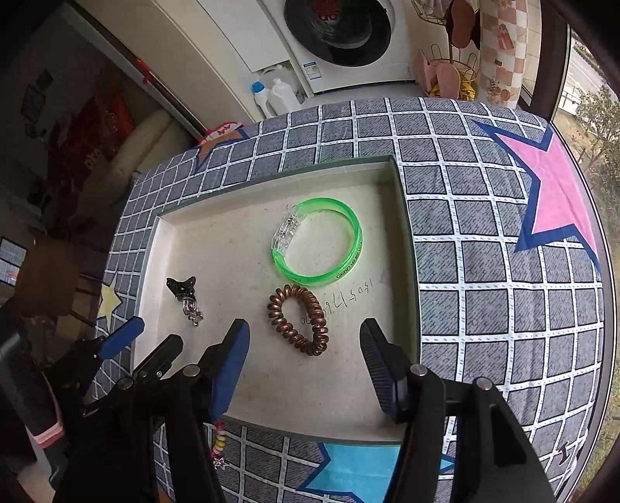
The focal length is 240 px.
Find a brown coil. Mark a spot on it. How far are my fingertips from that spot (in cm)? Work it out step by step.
Where the fingertips would meet: pixel (305, 329), depth ≈ 12.9 cm
Brown coil: pixel (313, 348), depth ≈ 16.4 cm
Ahead = object depth − fingertip depth = 16.4 − 12.9 = 3.5 cm
Right of the fingertips ≈ 0.6 cm
Down from the fingertips ≈ 2.4 cm
Straight-line distance = √(ahead² + right² + down²) = √(3.5² + 0.6² + 2.4²) = 4.3 cm
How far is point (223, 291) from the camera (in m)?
0.225
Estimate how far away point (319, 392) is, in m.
0.164
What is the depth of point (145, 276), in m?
0.249
